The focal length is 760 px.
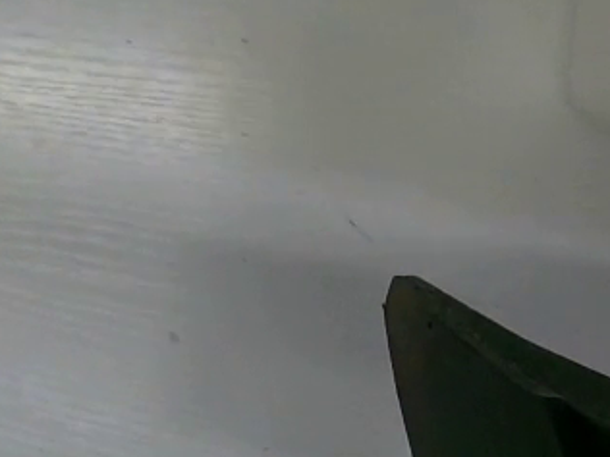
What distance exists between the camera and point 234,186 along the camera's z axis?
252 mm

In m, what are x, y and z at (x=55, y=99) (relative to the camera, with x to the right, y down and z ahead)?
(-0.086, -0.045, 0.252)

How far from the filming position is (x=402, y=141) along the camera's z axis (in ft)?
0.814

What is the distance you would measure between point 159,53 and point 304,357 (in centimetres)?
11.3

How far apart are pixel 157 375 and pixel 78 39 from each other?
0.119m

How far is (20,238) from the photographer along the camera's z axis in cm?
25.8

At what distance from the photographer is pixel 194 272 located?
256 mm

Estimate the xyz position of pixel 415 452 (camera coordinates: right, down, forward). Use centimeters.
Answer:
(1.9, 3.9, 13.7)

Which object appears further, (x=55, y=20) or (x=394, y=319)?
(x=55, y=20)

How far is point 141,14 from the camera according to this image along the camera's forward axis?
0.812ft

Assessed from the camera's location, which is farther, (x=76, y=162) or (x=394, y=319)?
(x=76, y=162)

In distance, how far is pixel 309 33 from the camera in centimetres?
24.6

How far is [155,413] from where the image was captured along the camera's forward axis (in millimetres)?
263

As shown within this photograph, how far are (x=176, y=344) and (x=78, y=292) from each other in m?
0.039

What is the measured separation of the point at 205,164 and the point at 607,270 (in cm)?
13.0

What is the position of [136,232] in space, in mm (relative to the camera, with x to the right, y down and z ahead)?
(-58, 1, 256)

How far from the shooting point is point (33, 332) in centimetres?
26.2

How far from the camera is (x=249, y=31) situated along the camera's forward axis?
0.809ft

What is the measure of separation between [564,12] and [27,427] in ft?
0.746

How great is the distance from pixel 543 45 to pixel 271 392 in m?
0.141
